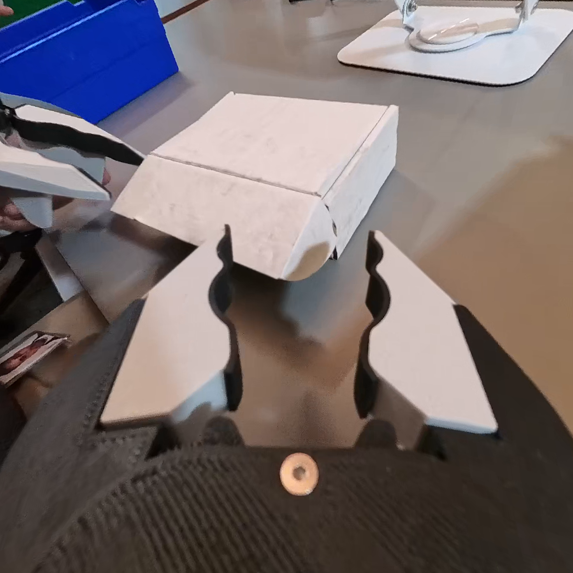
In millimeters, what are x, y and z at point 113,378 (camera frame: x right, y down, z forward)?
(-38, 19, 73)

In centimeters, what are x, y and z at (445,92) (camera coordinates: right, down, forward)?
(15.8, -19.3, 28.5)

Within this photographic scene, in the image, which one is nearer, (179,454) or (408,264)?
(179,454)

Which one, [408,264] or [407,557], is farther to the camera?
[408,264]

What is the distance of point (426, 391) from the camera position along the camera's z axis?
68mm

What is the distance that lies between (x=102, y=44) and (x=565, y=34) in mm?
533

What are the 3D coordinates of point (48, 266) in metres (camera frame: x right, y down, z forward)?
(-0.546, -0.053, 0.748)

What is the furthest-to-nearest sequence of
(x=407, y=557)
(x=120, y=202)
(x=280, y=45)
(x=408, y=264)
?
(x=280, y=45) → (x=120, y=202) → (x=408, y=264) → (x=407, y=557)

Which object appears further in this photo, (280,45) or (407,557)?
(280,45)

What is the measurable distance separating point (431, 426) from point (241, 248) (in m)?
0.13

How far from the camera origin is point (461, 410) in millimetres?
64

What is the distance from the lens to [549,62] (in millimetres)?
272

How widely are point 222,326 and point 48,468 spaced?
4.0cm

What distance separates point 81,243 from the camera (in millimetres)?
296

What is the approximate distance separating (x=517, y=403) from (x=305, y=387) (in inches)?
4.80

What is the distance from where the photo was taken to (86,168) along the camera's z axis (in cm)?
25.6

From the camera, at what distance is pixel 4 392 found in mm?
245

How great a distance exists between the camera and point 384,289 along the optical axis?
9.7cm

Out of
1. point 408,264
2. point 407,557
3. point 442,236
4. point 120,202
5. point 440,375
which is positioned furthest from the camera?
point 120,202

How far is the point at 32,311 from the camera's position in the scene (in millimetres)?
1326

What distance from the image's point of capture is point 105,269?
0.879 ft

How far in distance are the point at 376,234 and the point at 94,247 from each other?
10.48 inches

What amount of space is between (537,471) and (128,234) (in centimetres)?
30.5
